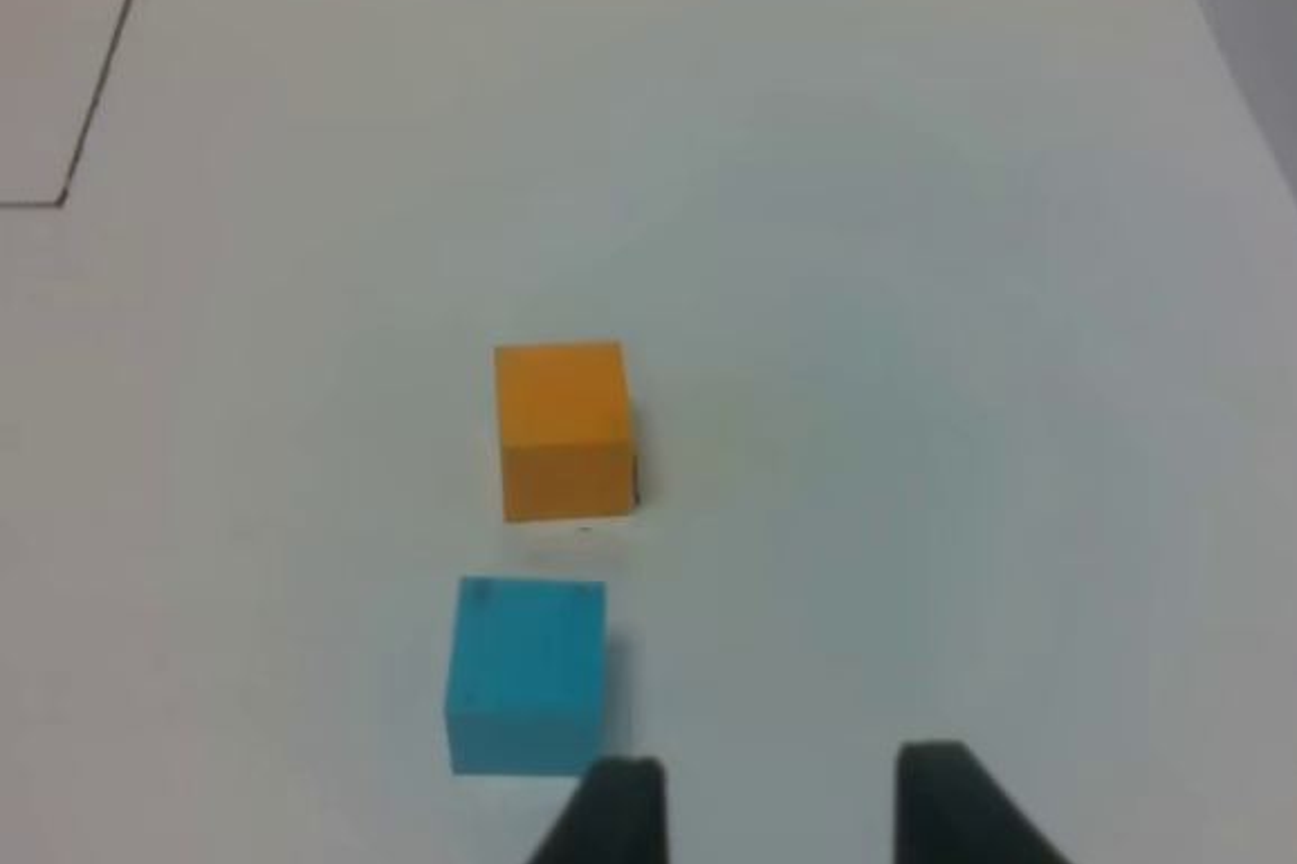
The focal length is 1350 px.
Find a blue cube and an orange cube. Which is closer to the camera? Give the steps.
Blue cube: at (530, 672), depth ~ 35.8 cm
Orange cube: at (562, 429), depth ~ 40.4 cm
Comparison: 35.8 < 40.4
Closer: blue cube
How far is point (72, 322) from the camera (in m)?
0.469
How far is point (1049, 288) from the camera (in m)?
0.516
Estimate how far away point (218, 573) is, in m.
0.410
